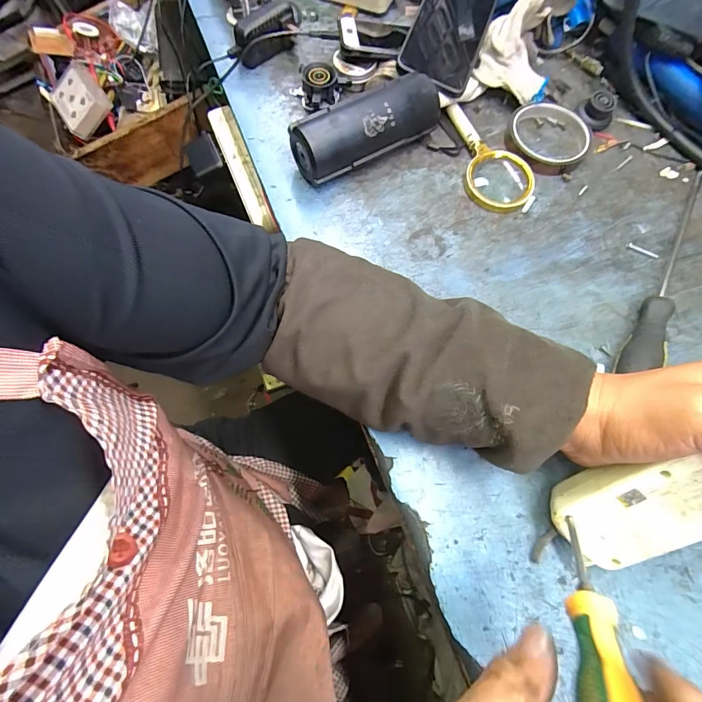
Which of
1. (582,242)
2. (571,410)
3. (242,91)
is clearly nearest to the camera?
(571,410)

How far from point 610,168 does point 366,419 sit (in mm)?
393

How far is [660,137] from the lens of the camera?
0.449 meters

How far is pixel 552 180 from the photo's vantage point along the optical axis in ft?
1.403

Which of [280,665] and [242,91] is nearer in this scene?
[280,665]

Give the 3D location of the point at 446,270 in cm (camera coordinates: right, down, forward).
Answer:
(9.2, -7.7, 38.4)

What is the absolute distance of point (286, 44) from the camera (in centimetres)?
46.6

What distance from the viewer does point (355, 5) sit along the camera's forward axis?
19.42 inches

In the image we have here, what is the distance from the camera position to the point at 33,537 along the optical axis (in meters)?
0.171

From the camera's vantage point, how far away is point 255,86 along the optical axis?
46.5cm

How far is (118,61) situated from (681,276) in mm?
833

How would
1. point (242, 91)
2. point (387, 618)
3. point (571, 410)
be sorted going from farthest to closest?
point (387, 618) → point (242, 91) → point (571, 410)

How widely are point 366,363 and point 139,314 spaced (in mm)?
141

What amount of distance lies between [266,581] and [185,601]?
9.6cm

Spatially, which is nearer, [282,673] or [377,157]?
[282,673]

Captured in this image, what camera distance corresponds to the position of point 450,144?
433mm

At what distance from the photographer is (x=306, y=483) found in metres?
0.574

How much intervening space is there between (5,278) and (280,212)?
266 millimetres

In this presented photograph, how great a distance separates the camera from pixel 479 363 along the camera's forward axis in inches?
9.99

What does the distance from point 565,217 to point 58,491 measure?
0.467m

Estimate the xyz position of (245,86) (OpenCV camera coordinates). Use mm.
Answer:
(-122, -306, 463)

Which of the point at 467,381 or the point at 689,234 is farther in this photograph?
the point at 689,234

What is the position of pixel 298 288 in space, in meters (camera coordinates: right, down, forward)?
(-0.037, -0.043, 0.277)
